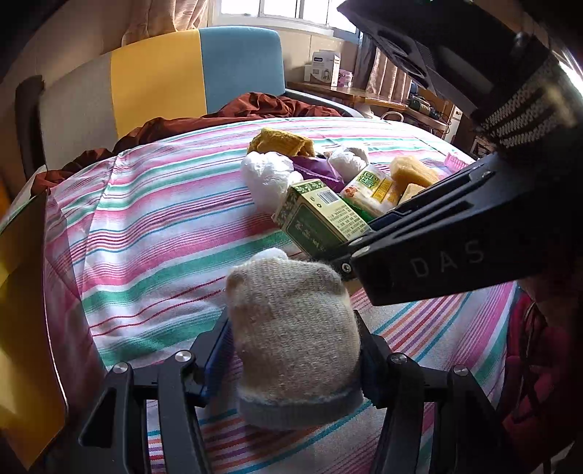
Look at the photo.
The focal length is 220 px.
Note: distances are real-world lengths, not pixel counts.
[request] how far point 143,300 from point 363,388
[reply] 13.6 centimetres
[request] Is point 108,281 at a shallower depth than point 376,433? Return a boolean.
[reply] false
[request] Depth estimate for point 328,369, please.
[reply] 7.0 centimetres
